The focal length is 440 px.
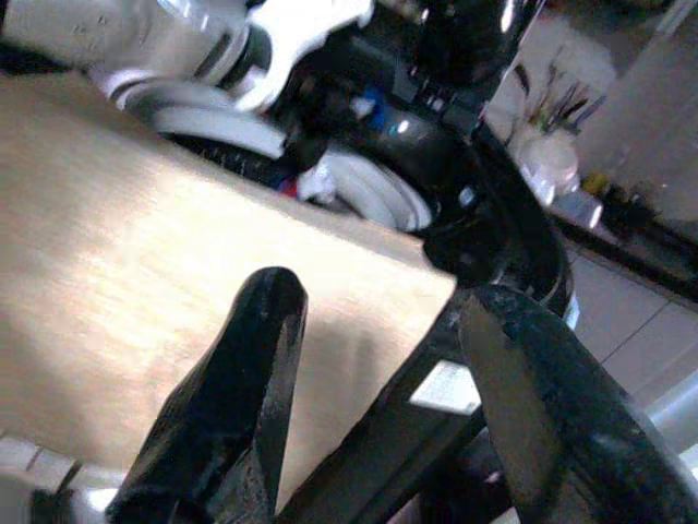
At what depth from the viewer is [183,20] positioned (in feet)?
0.802

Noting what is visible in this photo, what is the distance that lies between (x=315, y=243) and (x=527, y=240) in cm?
23.1

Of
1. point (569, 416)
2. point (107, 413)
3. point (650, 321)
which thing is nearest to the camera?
point (569, 416)

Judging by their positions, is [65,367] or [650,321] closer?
[65,367]

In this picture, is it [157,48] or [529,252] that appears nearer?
[157,48]

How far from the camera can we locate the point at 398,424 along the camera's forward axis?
37.4 cm

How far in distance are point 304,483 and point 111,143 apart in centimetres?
33.0

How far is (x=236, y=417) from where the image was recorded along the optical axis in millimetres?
58

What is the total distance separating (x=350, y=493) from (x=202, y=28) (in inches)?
15.60

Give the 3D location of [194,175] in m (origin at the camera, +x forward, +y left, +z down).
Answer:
(0.283, 0.098, -0.051)

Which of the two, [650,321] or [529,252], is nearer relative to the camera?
[529,252]

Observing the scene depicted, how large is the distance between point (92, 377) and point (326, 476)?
217 mm

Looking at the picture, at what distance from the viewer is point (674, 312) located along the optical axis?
1057mm

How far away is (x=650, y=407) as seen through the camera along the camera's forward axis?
1.197m

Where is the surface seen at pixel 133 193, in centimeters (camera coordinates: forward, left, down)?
(28.0, 13.6, -3.9)

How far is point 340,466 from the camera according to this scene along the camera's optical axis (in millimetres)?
396

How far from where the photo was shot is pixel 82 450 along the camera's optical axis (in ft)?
1.259

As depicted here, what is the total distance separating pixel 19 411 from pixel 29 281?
13.5 centimetres

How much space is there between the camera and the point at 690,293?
100.4cm

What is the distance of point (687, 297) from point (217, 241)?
1.122 metres

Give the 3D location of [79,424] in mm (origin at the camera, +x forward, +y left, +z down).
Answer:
(370, 226, 142)

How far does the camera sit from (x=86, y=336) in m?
0.327

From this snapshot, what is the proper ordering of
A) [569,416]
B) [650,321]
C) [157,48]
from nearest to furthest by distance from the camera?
1. [569,416]
2. [157,48]
3. [650,321]
